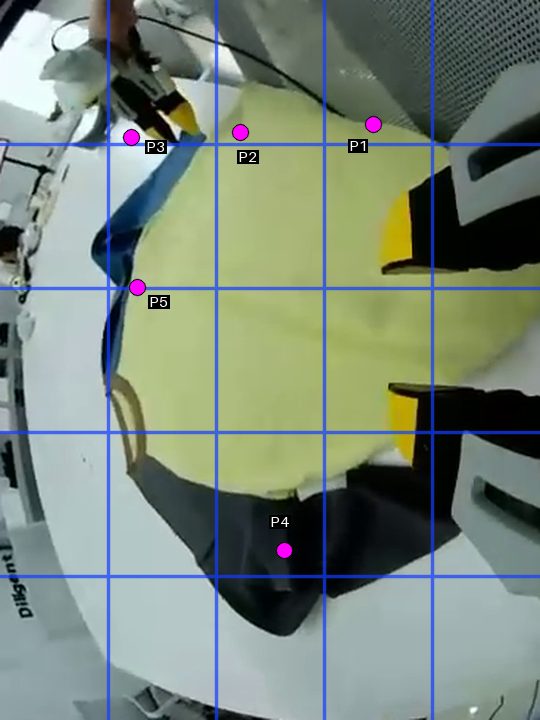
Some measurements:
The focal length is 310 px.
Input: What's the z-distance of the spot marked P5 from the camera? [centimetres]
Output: 35.6 cm
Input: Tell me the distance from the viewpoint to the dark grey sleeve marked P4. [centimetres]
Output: 17.3 cm
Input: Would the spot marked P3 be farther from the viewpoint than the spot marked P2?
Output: yes
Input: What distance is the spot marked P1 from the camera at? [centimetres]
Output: 17.5 cm
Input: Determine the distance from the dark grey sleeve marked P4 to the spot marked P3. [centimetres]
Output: 71.8 cm
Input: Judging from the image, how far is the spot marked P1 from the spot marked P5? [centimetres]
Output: 31.7 cm
